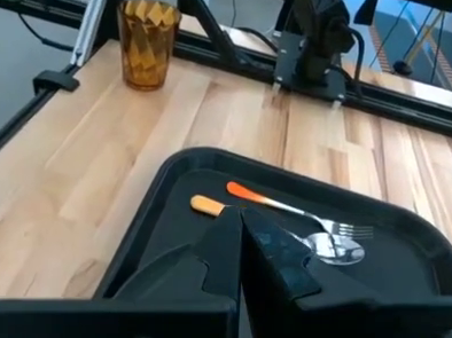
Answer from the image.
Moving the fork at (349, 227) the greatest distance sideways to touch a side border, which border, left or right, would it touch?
left
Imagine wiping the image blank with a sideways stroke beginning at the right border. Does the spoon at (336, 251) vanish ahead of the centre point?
yes
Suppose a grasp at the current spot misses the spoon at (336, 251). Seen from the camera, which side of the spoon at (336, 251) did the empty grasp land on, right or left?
left
